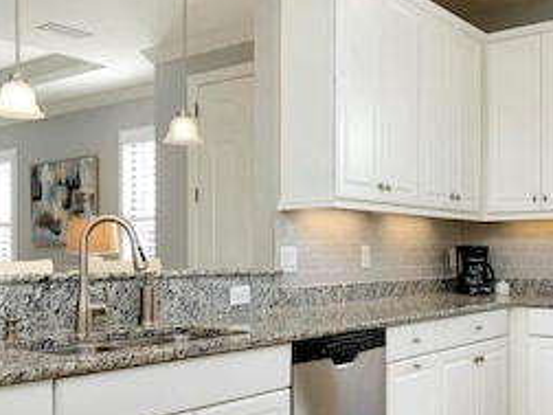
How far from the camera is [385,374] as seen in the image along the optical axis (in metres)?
2.85

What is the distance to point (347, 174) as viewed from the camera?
324 centimetres

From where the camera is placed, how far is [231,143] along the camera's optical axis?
17.1 feet

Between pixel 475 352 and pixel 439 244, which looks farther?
pixel 439 244

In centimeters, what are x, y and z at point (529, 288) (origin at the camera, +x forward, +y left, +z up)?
(438, -157, -50)

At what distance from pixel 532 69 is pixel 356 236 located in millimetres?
1434

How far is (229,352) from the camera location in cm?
217

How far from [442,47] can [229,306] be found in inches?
73.7

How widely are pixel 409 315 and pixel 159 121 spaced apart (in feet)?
10.7

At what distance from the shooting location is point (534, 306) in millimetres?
3733

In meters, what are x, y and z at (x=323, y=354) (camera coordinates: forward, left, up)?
(2.55, -0.17, -0.53)

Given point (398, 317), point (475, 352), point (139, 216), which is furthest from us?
point (139, 216)

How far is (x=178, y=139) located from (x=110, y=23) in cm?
218

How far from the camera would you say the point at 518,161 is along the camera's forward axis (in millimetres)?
4174

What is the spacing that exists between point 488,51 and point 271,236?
1.89 m

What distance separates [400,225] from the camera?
4.21 metres

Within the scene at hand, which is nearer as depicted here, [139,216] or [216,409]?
[216,409]

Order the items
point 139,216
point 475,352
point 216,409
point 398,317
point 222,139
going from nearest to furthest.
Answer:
point 216,409, point 398,317, point 475,352, point 222,139, point 139,216

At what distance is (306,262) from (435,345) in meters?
0.74

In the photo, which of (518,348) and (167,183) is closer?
(518,348)

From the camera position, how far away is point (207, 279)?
9.76 feet

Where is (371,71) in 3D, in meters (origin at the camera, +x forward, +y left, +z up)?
(3.40, -0.45, 0.63)

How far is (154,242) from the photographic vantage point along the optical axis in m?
6.20
